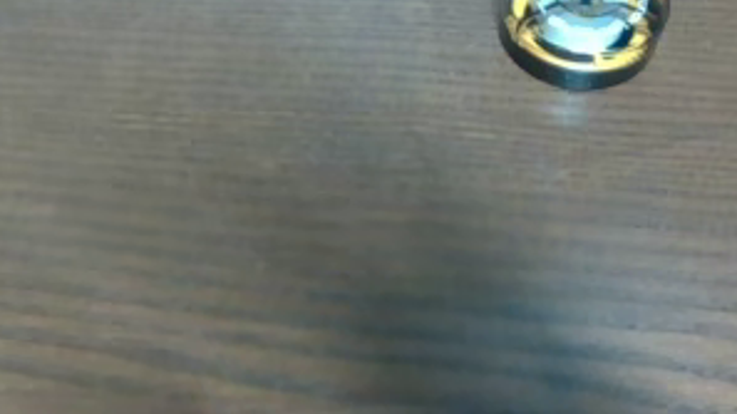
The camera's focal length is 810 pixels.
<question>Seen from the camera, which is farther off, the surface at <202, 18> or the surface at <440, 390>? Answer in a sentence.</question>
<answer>The surface at <202, 18> is more distant.</answer>
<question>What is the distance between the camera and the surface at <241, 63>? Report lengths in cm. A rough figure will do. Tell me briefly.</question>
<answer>About 24 centimetres.</answer>
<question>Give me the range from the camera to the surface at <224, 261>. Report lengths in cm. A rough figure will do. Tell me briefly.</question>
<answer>Close to 20 centimetres.</answer>
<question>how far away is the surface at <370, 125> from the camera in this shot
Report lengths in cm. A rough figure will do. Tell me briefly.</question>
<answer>Maybe 23 centimetres.</answer>
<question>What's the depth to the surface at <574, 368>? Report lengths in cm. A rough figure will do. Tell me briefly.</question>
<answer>Depth: 19 centimetres.</answer>
